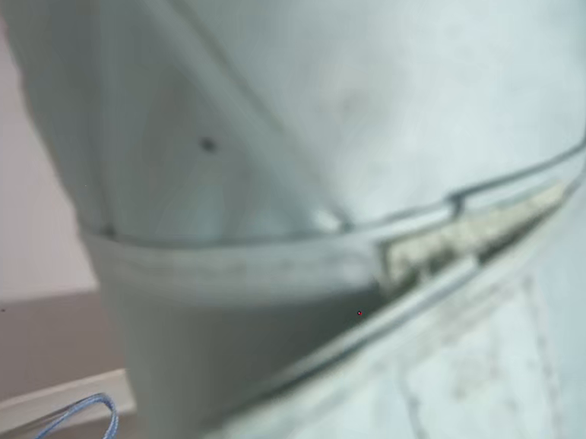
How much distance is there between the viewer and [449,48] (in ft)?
0.15

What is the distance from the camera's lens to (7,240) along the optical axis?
0.31 metres

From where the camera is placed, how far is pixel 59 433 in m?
0.28

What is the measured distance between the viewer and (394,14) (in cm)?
4.4

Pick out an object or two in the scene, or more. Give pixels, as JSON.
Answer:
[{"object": "umbrella", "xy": [324, 127]}]
